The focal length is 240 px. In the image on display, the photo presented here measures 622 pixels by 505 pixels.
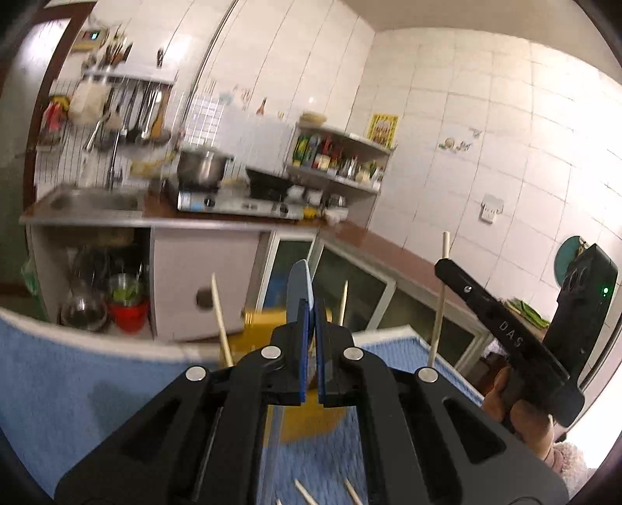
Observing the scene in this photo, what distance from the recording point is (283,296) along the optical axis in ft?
4.799

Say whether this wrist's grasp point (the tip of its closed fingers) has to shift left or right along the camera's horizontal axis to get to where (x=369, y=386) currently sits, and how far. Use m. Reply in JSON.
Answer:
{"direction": "right", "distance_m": 0.018}

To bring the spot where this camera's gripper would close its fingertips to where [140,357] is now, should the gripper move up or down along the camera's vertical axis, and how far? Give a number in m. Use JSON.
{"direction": "down", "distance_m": 0.129}

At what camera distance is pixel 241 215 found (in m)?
1.105

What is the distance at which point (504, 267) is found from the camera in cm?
110.9

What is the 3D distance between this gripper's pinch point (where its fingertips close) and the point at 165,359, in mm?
300

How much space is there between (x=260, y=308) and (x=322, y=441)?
3.776 feet

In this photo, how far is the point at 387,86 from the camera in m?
1.632

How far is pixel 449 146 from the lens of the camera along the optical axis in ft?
4.370

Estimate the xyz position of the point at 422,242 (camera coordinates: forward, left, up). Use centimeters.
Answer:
(151.0, -75.9, 3.5)

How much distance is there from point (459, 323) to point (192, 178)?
4.368ft

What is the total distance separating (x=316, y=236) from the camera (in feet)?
4.567

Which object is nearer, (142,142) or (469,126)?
(142,142)

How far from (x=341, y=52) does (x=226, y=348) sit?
7.372 ft

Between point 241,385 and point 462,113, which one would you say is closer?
point 241,385

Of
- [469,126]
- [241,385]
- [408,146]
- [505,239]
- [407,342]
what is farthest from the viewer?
[408,146]

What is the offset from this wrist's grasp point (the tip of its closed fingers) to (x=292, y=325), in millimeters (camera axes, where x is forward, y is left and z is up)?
(-33, 7, 2)

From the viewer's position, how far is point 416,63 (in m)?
1.403

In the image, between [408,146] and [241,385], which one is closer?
[241,385]

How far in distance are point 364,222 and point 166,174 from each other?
4.736 feet

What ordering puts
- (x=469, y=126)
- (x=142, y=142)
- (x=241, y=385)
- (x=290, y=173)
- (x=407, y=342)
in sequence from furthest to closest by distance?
1. (x=290, y=173)
2. (x=469, y=126)
3. (x=142, y=142)
4. (x=407, y=342)
5. (x=241, y=385)

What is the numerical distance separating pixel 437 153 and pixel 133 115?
74.33 inches

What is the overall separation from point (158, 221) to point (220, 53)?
3.658 feet

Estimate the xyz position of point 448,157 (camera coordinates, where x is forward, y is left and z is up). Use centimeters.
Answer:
(134.5, -93.1, 60.5)

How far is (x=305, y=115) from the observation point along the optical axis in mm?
1574

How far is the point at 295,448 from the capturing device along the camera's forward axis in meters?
0.227

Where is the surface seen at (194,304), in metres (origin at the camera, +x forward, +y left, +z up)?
(1.106, 0.596, -0.291)
